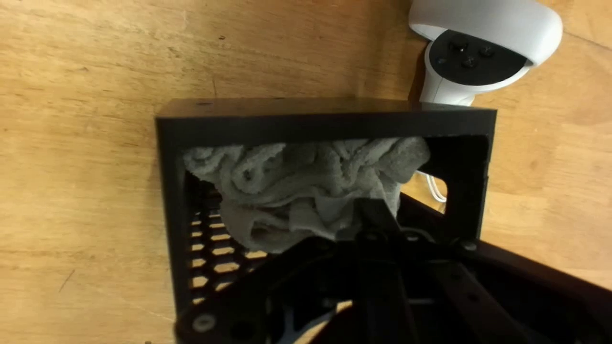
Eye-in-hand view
- distance from camera to point (x=160, y=305)? Tell me briefly.
- About 0.261 meters.
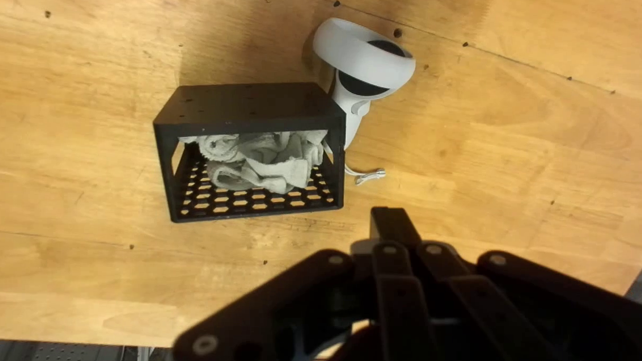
- distance from camera to point (x=250, y=321)? Tell me briefly.
- About 0.093 meters.
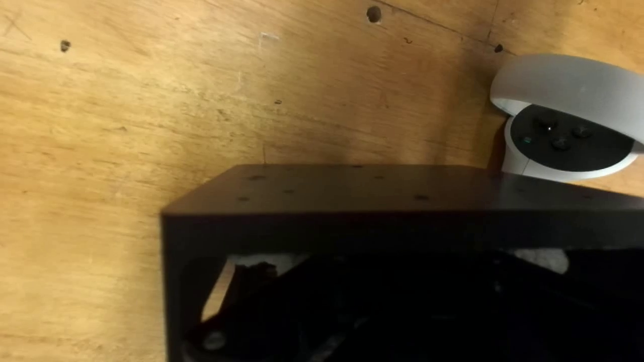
- distance from camera to point (x=55, y=42)? Tell me briefly.
- About 0.182 meters.
